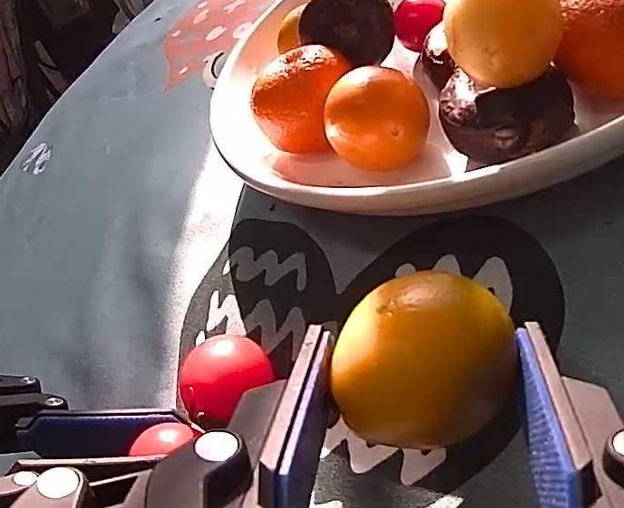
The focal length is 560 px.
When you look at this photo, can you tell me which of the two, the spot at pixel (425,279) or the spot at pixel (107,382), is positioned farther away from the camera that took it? My answer is the spot at pixel (107,382).
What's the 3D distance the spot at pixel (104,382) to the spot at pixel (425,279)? Somewhere around 17.1 cm.
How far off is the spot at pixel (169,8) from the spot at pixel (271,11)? 25.9 cm
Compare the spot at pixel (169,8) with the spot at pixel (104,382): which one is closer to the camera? The spot at pixel (104,382).
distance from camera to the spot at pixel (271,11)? I'd estimate 30.0 cm.
